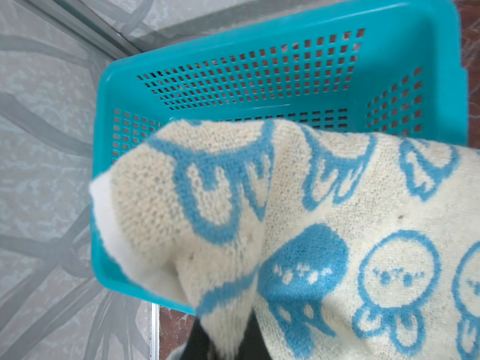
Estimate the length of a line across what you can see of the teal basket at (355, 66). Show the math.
Real size ≈ 35.0 cm
Edge pixels: (98, 99), (462, 68)
Apparent size = sqrt((462 - 98)^2 + (99 - 68)^2) = 365 px
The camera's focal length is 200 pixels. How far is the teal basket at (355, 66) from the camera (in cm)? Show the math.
Depth = focal length * real size / apparent size = 200 * 35.0 / 365 = 19.2 cm
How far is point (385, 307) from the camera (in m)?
0.115
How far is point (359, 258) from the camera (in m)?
0.111
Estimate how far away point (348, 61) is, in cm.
20.1
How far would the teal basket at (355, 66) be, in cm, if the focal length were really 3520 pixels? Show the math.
Depth = focal length * real size / apparent size = 3520 * 35.0 / 365 = 337.5 cm
